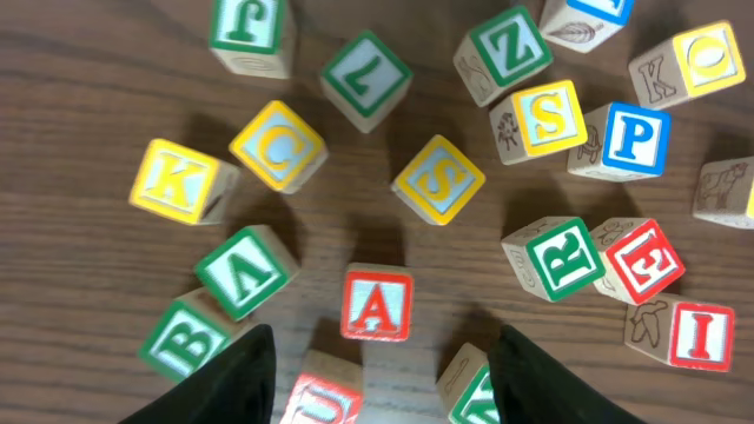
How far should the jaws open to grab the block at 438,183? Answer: 3.1 cm.
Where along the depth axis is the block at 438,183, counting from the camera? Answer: 16.9 cm.
